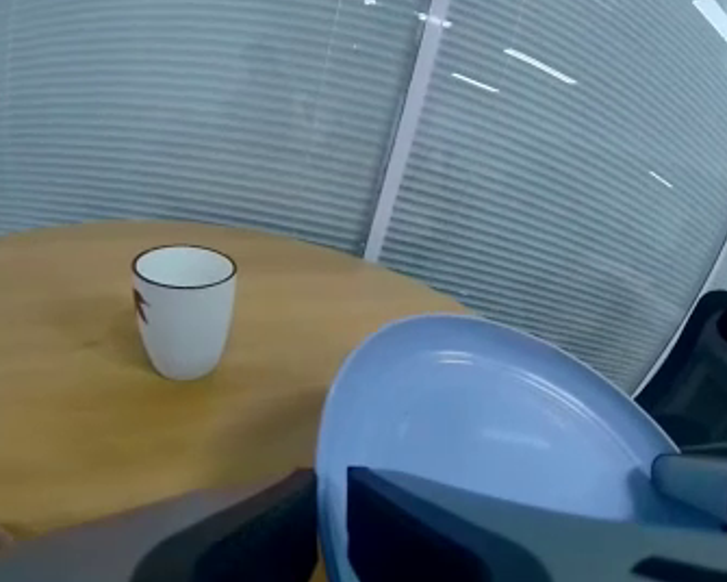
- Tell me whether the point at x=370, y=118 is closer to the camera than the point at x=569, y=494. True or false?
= false
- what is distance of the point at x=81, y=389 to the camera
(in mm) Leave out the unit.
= 188
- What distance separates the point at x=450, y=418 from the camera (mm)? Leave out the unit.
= 174
